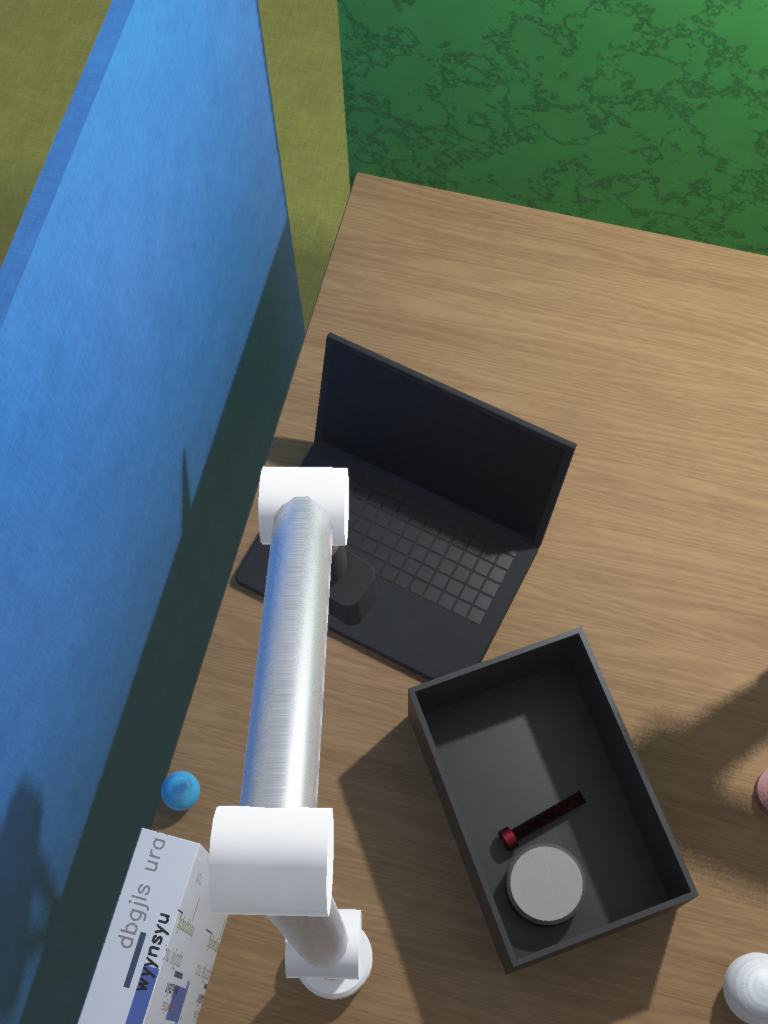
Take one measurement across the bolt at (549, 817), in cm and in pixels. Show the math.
Actual size ≈ 10.5 cm
Edge pixels: (502, 841), (585, 800)
Apparent size = √((585 - 502)² + (841 - 800)²) = 93 px
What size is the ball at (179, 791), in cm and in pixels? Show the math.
Actual size ≈ 4.2 cm
Edge pixels: (166, 804), (194, 777)
Apparent size = √((194 - 166)² + (804 - 777)²) = 39 px
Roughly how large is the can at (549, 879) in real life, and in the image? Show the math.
Actual size ≈ 8.6 cm
Edge pixels: (516, 914), (573, 856)
Apparent size = √((573 - 516)² + (914 - 856)²) = 81 px
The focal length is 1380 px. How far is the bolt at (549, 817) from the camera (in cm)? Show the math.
Depth = focal length · actual size / apparent size = 1380 · 10.5 / 93 = 155.8 cm
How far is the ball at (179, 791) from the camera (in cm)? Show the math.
Depth = focal length · actual size / apparent size = 1380 · 4.2 / 39 = 148.6 cm
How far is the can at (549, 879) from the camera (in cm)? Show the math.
Depth = focal length · actual size / apparent size = 1380 · 8.6 / 81 = 146.5 cm
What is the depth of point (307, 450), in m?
1.71
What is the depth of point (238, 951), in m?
1.49
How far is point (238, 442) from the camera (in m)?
2.06
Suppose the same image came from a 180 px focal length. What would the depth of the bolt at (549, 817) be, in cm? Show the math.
Depth = focal length · actual size / apparent size = 180 · 10.5 / 93 = 20.3 cm
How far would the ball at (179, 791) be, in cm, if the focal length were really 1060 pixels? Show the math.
Depth = focal length · actual size / apparent size = 1060 · 4.2 / 39 = 114.2 cm
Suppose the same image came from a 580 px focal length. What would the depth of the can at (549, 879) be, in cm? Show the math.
Depth = focal length · actual size / apparent size = 580 · 8.6 / 81 = 61.6 cm
